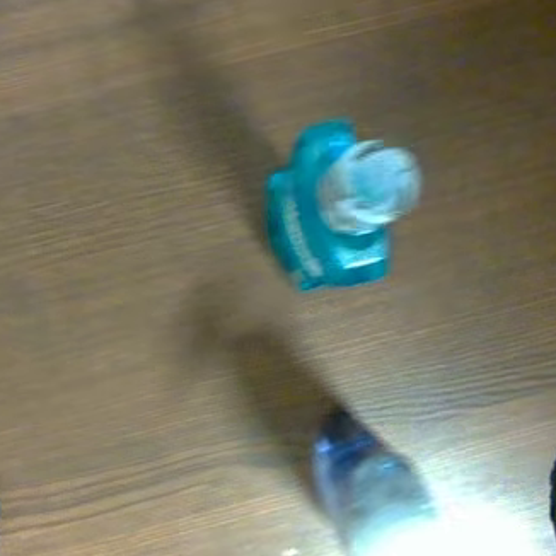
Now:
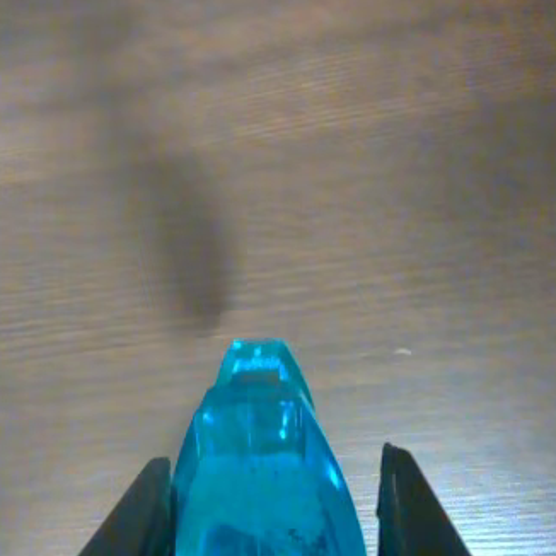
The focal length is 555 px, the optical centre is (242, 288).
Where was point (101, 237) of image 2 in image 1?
[95, 155]
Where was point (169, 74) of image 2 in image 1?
[140, 14]
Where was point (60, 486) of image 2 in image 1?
[80, 374]
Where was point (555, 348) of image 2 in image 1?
[466, 208]
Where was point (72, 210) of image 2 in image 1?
[66, 134]
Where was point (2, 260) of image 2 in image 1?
[5, 182]
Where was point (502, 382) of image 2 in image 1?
[431, 239]
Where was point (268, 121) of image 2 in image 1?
[228, 49]
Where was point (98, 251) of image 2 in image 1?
[93, 167]
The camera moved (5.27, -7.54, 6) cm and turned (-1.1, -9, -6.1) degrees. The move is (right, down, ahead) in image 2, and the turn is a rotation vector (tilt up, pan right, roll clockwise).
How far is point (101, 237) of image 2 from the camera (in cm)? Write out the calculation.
In image 1: (95, 155)
Lens distortion: small
With the camera's turn undone = (95, 155) rotated by (1.1, 9, 6.1) degrees = (200, 137)
Shift in y = 137 - 237 = -100 px
Pixels from centre = 137 - 288 = -151 px
Depth = (focal length * move down - pixels from centre * move ahead) / shift = (555 * (-7.54) - (-151) * 6) / (-100) = (-4184.7 - (-906)) / (-100) = -3278.7 / (-100) = 32.8 cm
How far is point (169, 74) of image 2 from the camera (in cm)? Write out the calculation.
In image 1: (140, 14)
Lens distortion: small
With the camera's turn undone = (140, 14) rotated by (1.1, 9, 6.1) degrees = (258, -1)
Shift in x = 258 - 169 = 89 px
Pixels from centre = 258 - 242 = 16 px
Depth = (focal length * move right - pixels from centre * move ahead) / shift = (555 * 5.27 - 16 * 6) / 89 = (2924.85 - 96) / 89 = 2828.85 / 89 = 31.8 cm
